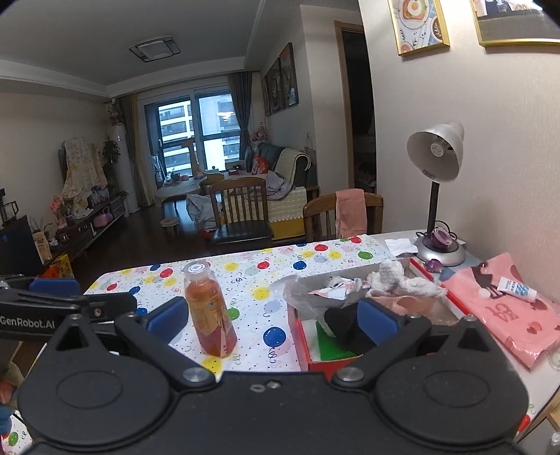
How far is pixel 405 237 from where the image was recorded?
0.820m

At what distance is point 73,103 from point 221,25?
2.602 metres

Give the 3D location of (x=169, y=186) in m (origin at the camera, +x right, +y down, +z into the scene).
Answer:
(-1.700, -0.847, 3.900)

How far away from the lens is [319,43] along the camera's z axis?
1.786m

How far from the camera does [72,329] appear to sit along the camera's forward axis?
0.067 meters

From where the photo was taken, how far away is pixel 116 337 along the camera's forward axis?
7.5 centimetres

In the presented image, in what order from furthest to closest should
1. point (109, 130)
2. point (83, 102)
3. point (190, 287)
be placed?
point (109, 130) > point (83, 102) > point (190, 287)

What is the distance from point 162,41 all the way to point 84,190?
236.6 centimetres

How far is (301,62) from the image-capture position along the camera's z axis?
6.614 ft

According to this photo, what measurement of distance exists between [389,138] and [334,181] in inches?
47.98

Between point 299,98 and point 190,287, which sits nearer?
point 190,287

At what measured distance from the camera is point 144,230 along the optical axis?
136.37 inches

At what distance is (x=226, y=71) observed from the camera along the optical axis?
3.788m

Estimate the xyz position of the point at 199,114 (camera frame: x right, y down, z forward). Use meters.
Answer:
(-1.475, -2.431, 4.526)

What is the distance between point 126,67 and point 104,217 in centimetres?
241.5

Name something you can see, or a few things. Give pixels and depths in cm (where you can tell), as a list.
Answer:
- red box (317, 365)
- pink bag (504, 308)
- orange drink bottle (209, 312): 41.0 cm
- small white tube (518, 289)
- balloon-print tablecloth (279, 274)
- silver desk lamp (436, 182)

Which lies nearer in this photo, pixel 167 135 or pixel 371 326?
pixel 371 326

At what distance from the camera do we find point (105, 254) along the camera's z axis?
280.9 centimetres
